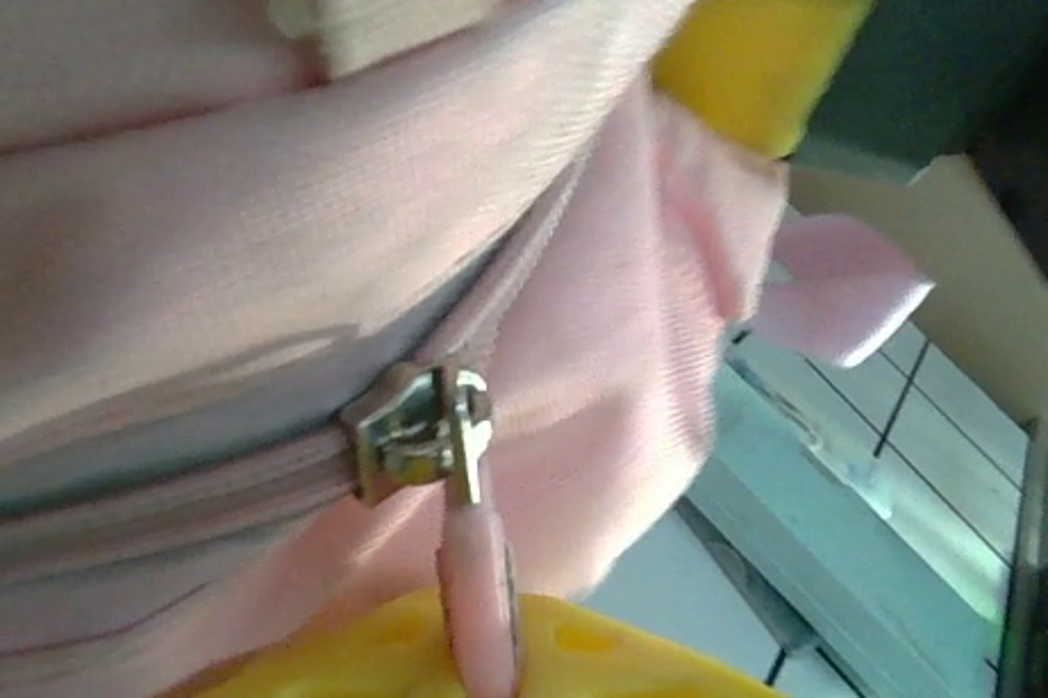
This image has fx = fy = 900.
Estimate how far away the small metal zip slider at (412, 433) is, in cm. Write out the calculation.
True size ≈ 1.1 cm
Edges: (353, 435), (490, 432)
Size in the image = √((490 − 353)² + (435 − 432)²) = 137 px
Distance = focal length × true size / size in the image = 900 × 1.1 / 137 = 7.2 cm
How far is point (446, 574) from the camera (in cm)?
7.1
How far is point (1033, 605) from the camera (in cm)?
49.0
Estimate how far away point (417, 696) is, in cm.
7.0
